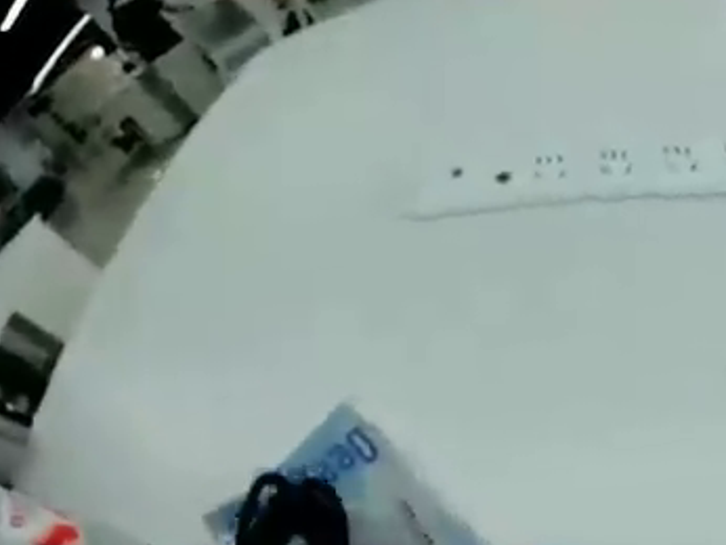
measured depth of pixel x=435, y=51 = 44.9 centimeters
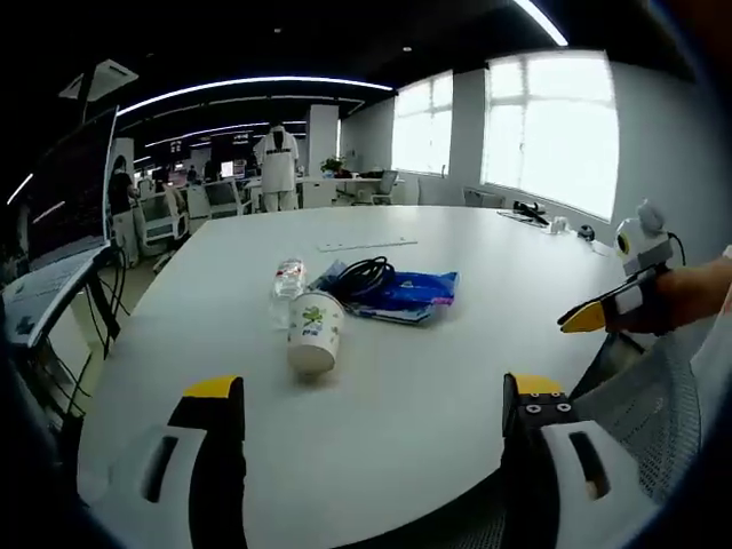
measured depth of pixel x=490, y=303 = 41.0 centimeters
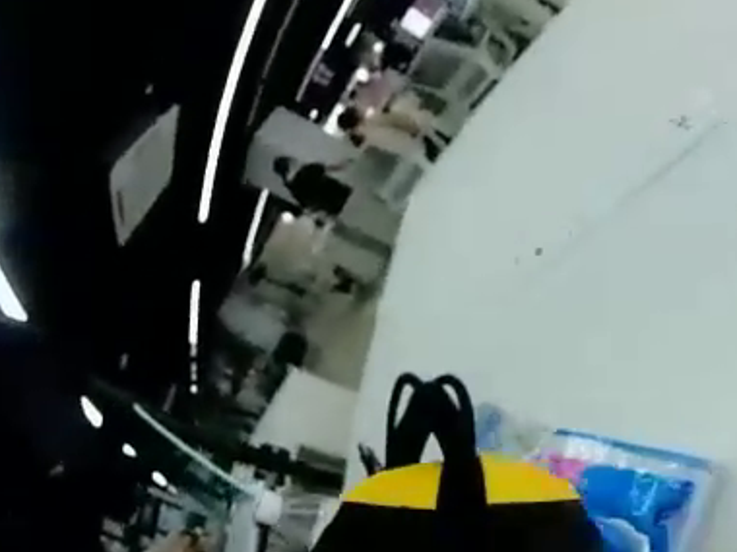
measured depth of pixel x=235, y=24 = 351.4 centimeters
